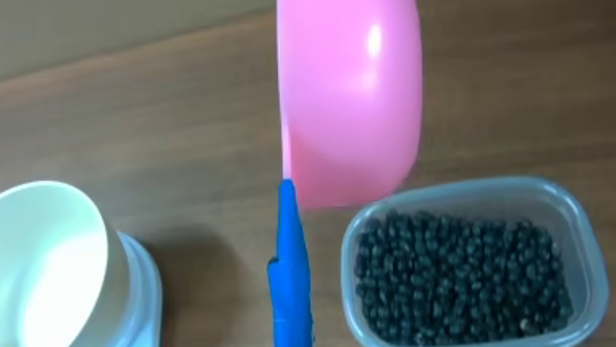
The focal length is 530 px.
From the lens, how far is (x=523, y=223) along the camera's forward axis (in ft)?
1.225

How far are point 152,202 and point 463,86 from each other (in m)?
0.317

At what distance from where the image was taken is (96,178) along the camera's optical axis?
0.553 metres

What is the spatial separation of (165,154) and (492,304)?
351 mm

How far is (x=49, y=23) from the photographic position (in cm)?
60.9

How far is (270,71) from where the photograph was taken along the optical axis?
0.560 metres

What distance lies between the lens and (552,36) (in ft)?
1.605

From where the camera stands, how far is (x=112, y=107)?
1.961 feet

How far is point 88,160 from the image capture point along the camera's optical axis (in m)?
0.567

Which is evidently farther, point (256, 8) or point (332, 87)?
point (256, 8)

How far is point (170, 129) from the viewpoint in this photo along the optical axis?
55.8 centimetres

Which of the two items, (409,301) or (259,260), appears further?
(259,260)

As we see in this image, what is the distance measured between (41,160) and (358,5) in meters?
0.562

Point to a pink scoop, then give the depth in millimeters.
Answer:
[351,73], 117 millimeters

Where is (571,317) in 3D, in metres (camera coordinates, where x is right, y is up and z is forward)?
(0.172, -0.094, 0.336)

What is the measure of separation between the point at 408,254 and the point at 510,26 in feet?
0.903

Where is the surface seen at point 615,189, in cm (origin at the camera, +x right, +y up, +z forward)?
(23.8, -1.3, 40.5)

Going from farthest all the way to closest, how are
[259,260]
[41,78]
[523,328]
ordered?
1. [41,78]
2. [259,260]
3. [523,328]
